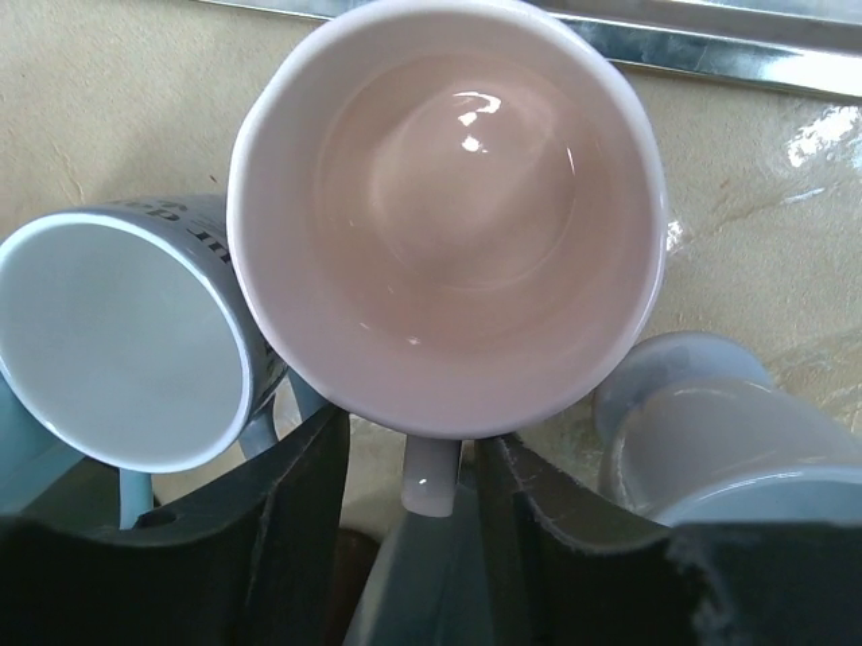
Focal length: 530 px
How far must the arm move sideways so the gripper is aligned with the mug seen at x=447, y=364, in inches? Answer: right by 0.4 in
